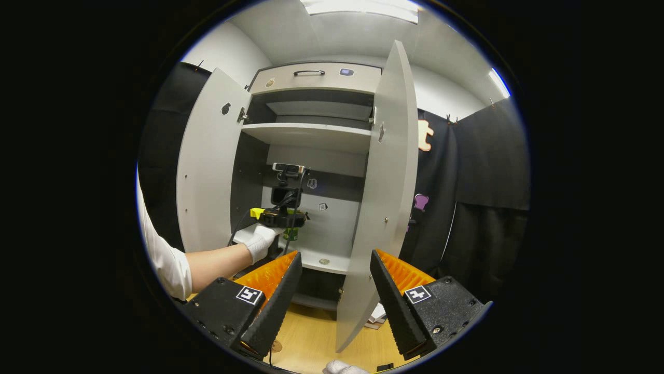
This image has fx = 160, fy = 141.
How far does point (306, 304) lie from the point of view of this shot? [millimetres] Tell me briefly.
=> The distance between the lens and point (306, 304) is 461 mm.
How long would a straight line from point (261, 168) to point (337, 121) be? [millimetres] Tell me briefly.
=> Straight-line distance, point (261, 168) to point (337, 121): 466 mm.
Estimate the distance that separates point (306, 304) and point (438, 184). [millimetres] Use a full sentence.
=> The actual distance between point (306, 304) and point (438, 184) is close to 1084 mm.
